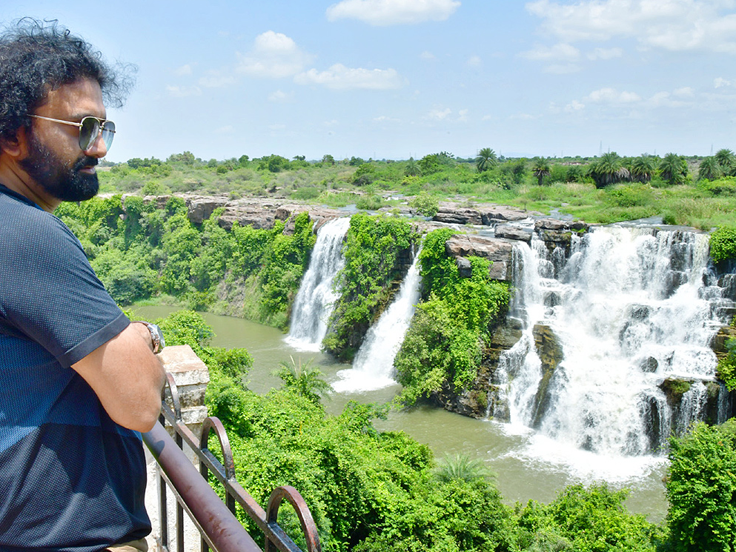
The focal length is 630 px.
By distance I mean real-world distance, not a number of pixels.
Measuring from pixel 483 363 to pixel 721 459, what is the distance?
304 inches

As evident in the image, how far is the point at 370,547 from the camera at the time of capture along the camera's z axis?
8.13 meters

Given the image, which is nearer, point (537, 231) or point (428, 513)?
point (428, 513)

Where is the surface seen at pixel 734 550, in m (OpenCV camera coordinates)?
(5.22, 3.91, 9.18)

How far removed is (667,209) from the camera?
77.1ft

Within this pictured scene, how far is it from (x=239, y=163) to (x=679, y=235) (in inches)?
2196

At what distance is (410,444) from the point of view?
12070 mm

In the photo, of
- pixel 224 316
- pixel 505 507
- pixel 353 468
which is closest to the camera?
pixel 353 468

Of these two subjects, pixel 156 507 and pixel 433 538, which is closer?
pixel 156 507

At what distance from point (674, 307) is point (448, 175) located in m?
31.7

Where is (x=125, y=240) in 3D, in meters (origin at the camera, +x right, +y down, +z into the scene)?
(-14.01, -2.06, 36.17)

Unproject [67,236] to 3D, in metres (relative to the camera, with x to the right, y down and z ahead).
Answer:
(-0.65, -0.08, 1.35)

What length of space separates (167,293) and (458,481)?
24871mm

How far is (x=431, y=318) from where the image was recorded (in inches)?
680

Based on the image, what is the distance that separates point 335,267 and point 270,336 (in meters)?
3.79

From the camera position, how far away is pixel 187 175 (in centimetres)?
5322

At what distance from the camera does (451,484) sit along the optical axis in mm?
9938

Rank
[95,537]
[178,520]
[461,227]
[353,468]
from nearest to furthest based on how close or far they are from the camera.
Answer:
[95,537], [178,520], [353,468], [461,227]

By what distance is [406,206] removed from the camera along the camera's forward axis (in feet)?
91.3

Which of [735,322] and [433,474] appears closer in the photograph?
[433,474]

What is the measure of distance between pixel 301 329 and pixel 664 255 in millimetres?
12610

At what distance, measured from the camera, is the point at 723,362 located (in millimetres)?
14348

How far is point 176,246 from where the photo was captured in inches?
1269
